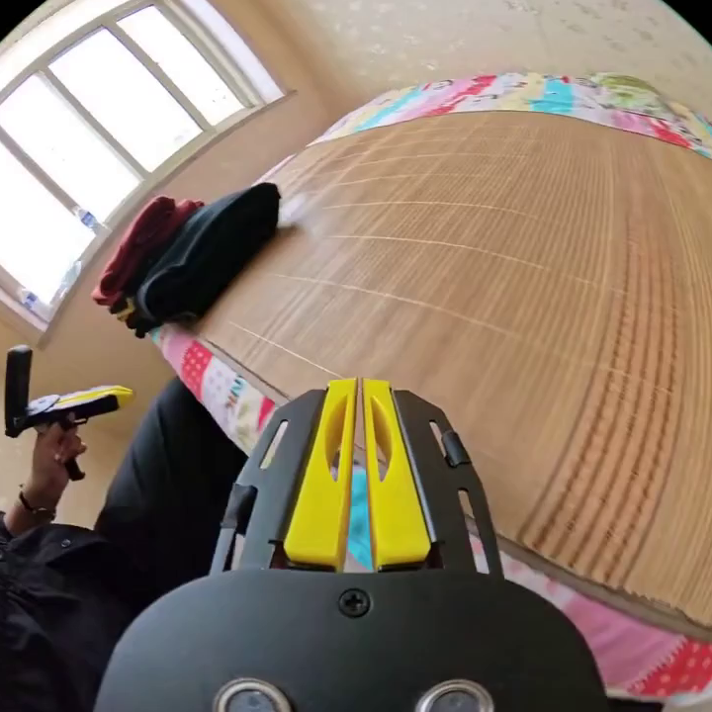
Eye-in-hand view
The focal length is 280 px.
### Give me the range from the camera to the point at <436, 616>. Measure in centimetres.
3.5 cm.

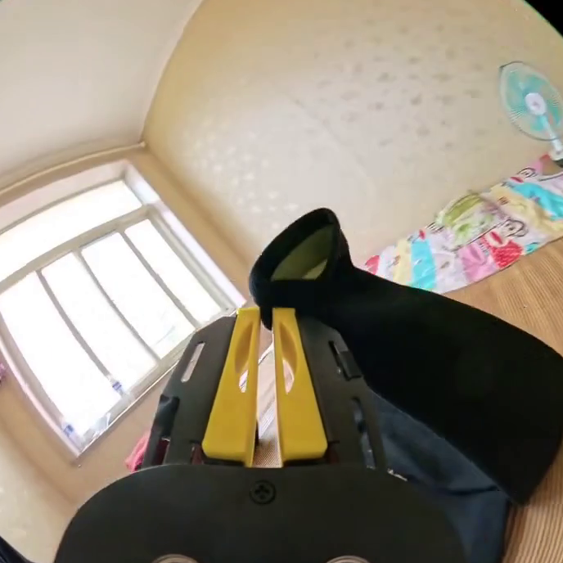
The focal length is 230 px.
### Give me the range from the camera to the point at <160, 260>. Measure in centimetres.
218.3 cm.

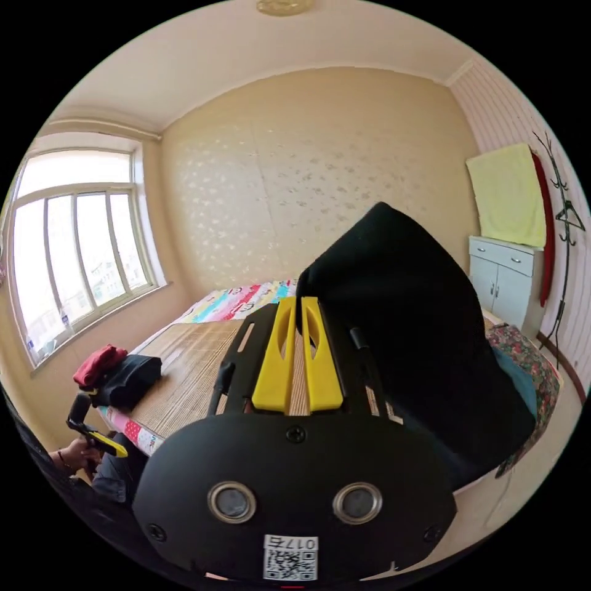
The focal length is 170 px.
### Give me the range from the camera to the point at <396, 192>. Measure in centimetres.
143.0 cm.

